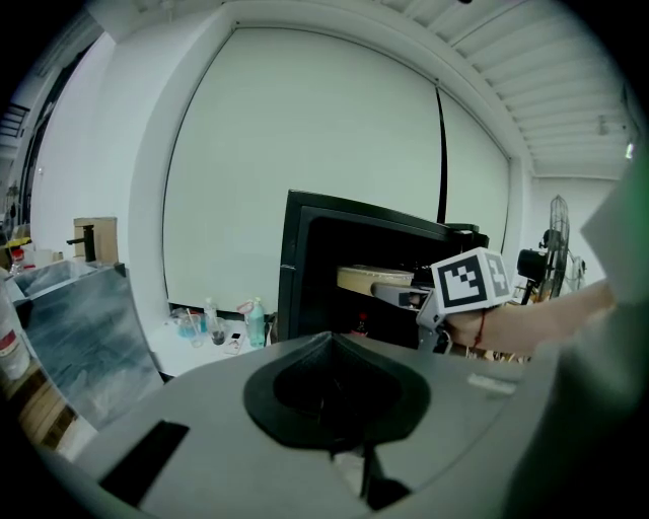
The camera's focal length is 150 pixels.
Question: What's the spatial distance between the container located at (373, 277) and point (254, 174)? No need to be exact.
Answer: 74 cm

Question: Give me the range from the camera to point (217, 177). No need to be exact.
Answer: 61 cm

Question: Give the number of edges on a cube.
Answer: 12 edges

Question: Who's farther from the camera here, point (254, 174) or the container located at (373, 277)?
Answer: point (254, 174)

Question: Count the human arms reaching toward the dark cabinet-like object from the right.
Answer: Just one

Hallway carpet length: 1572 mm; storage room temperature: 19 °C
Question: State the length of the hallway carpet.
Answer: 1572 mm

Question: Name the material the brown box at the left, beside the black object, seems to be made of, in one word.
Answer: Cardboard

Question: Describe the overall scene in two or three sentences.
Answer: A wide fisheye view shows an indoor space with white walls, large pale panels and a ribbed white ceiling. A person's arm reaches in from the right, holding a device with a black-and-white marker cube near an open dark cabinet-like object. Bottles and other small items sit on a white surface behind, and a standing fan is at the right.

